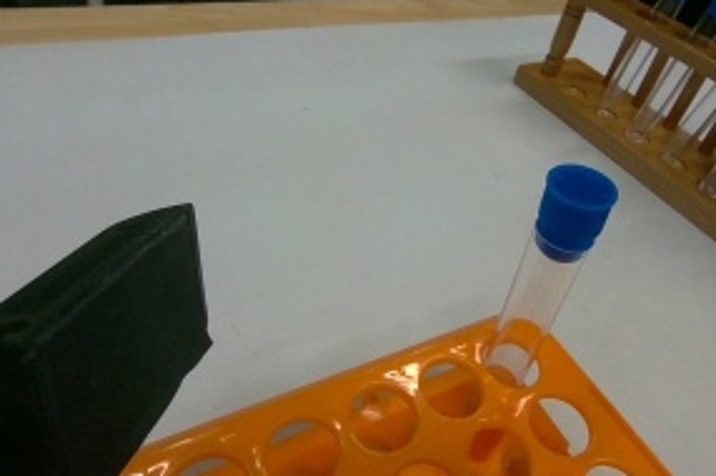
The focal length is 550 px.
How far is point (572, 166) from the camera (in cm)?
12.9
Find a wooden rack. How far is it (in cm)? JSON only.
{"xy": [559, 78], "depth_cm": 41.0}
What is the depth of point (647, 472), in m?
0.146
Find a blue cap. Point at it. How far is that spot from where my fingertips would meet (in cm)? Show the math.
Where the fingertips would meet: at (464, 242), depth ≈ 11.4 cm
Blue cap: at (579, 199), depth ≈ 12.3 cm
Forward = object depth − fingertip depth = 12.3 − 11.4 = 0.9 cm
Right of the fingertips ≈ 2.7 cm
Down from the fingertips ≈ -0.9 cm
Distance = √(forward² + right² + down²) = √(0.9² + 2.7² + (-0.9)²) = 3.0 cm
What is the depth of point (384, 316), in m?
0.230
